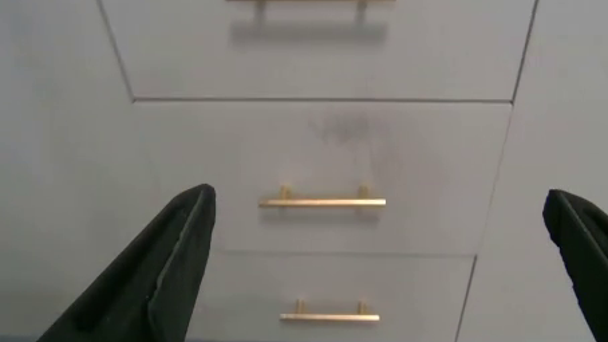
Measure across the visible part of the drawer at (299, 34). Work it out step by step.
Actual size ≈ 37.0 cm
Edge pixels: (114, 34), (525, 34)
Apparent size = 525 - 114 = 411 px
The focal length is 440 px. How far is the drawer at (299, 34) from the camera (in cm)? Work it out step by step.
Distance from the camera = focal length × actual size / apparent size = 440 × 37.0 / 411 = 39.6 cm
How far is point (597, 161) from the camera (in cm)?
47.5
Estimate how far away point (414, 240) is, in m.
0.554
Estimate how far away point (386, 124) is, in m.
0.447
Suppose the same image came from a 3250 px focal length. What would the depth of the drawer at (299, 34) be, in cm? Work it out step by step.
Distance from the camera = focal length × actual size / apparent size = 3250 × 37.0 / 411 = 292.6 cm
